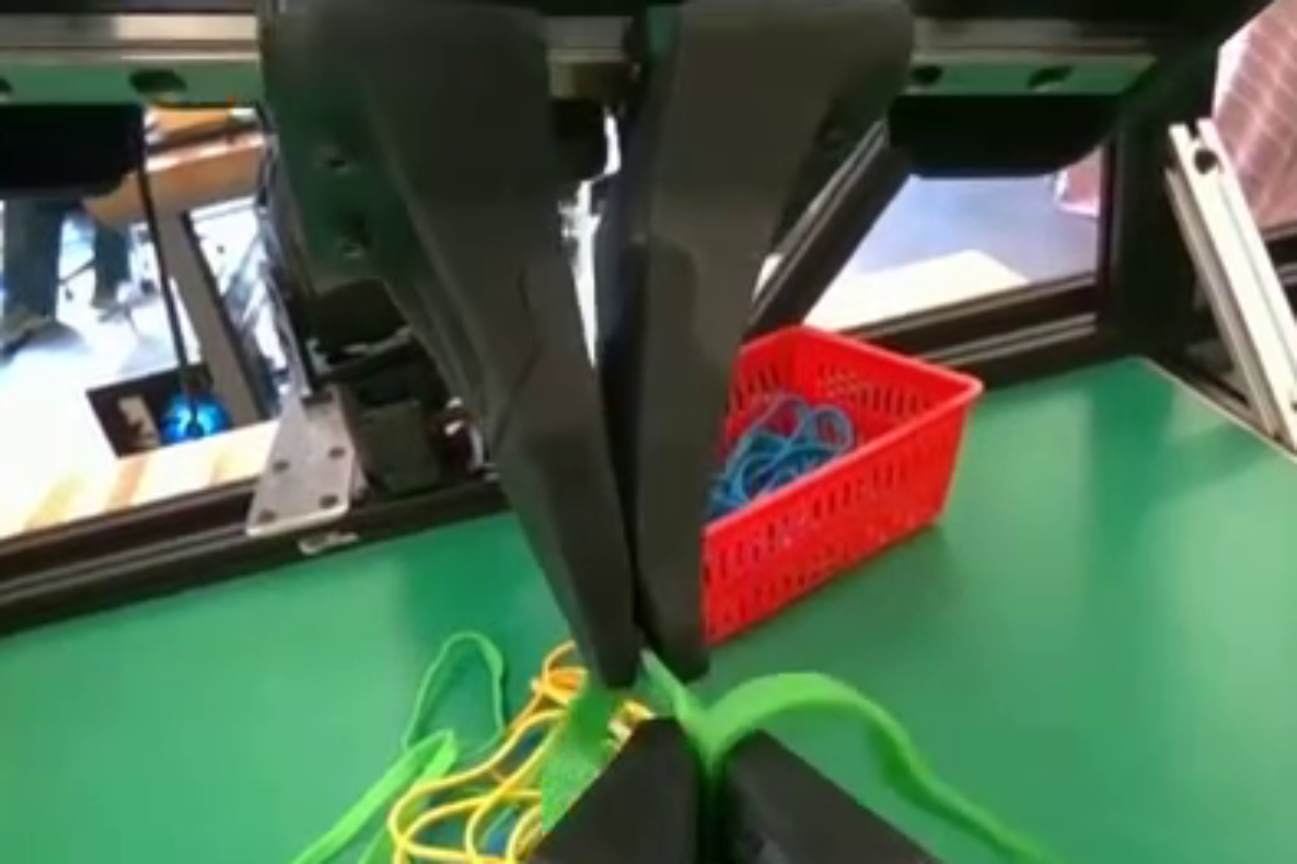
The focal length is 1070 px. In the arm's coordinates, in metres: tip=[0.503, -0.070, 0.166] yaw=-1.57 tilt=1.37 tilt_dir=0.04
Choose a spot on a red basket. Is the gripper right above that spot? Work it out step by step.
Red basket: at (825, 520)
Where the gripper would land: below the picture
Offset right in the picture: about 0.047 m
Offset up in the picture: about 0.258 m
Picture right, in the arm's axes = (cos(yaw), sin(yaw)) = (cos(-1.57), sin(-1.57)) = (0.001, -1.000)
Picture up, in the arm's axes = (-sin(yaw), cos(yaw)) = (1.000, 0.001)
Move = offset right * picture right + offset up * picture up = 0.047 * (0.001, -1.000) + 0.258 * (1.000, 0.001) = (0.258, -0.047) m
Target = tip + move = (0.503, -0.070) + (0.258, -0.047) = (0.761, -0.117) m
Distance to move = sqrt(0.258^2 + (-0.047)^2) = 0.262 m
Lined up (within 0.02 m)? 0.262 >= 0.02, so no
